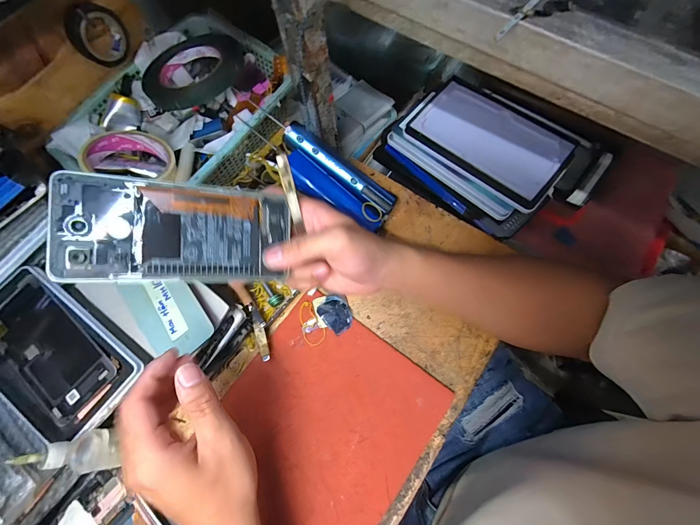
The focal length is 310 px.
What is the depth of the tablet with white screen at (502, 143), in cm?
35.6
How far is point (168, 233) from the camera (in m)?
0.232
